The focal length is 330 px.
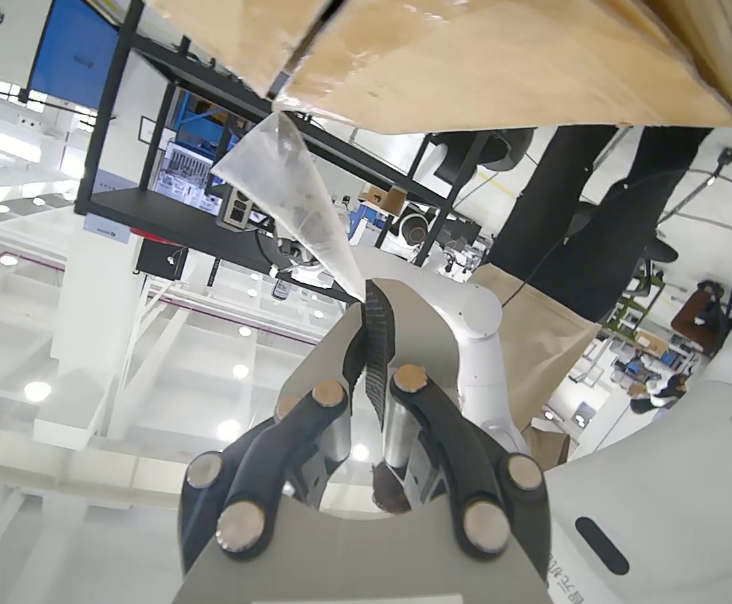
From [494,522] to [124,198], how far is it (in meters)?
0.997

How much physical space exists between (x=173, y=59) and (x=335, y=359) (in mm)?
807

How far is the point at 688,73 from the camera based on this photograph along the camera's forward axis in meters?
0.080

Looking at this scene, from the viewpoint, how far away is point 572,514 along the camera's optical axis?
38.7cm

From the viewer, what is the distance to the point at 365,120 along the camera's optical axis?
0.884ft

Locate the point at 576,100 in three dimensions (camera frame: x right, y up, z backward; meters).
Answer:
(0.083, 0.079, -0.119)

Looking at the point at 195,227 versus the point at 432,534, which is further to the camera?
the point at 195,227

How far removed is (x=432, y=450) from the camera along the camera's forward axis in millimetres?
73

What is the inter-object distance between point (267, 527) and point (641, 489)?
0.505 m

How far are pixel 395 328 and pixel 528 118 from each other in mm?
137

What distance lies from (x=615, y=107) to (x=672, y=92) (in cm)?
2.3

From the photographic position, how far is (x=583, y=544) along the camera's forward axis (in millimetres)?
358

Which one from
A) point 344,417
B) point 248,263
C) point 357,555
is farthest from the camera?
point 248,263

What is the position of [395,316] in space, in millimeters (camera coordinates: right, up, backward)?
(8, -6, -99)

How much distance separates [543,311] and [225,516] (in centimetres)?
95.2

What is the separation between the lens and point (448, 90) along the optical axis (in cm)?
15.6

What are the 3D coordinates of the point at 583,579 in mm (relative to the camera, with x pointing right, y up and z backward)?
(232, -300, -335)

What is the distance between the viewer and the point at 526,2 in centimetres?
8.0

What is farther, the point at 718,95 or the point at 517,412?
the point at 517,412

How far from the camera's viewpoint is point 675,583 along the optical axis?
29.5 centimetres

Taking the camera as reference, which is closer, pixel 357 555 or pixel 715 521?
pixel 357 555

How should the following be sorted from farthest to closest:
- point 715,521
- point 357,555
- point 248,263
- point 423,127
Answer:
point 248,263
point 715,521
point 423,127
point 357,555

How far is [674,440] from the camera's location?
0.382 metres
